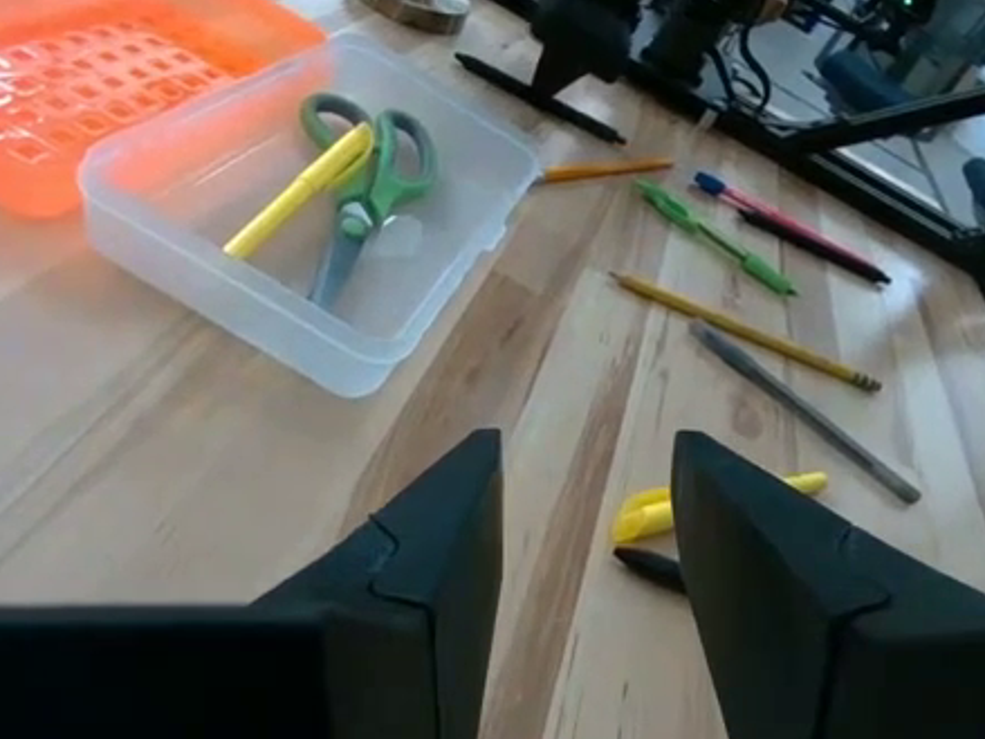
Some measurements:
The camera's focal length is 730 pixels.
Query: For lining up with the yellow marker located at (330, 169), which lateral direction is correct for the gripper?
Result: Left.
Query: Is the end effector offset to the right relative to the orange tray located at (5, 43)?
Result: Yes.
Query: Toward the orange tray located at (5, 43) in the image: is the yellow marker located at (330, 169) moved up or down?
Result: Up.
